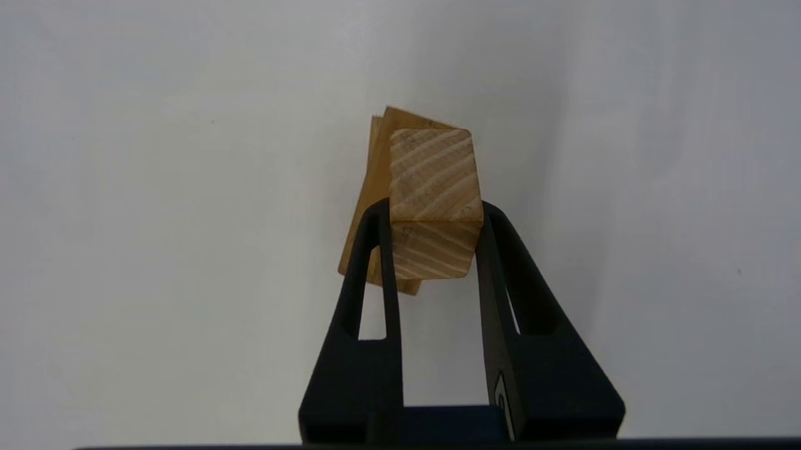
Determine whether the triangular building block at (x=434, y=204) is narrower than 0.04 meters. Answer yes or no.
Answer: yes
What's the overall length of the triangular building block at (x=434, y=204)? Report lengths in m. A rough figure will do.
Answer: In the real world, the longest dimension of the triangular building block at (x=434, y=204) is about 0.05 meters.
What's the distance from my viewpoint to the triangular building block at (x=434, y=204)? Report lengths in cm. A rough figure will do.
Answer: The z-distance from the camera to the triangular building block at (x=434, y=204) is 11 centimeters.
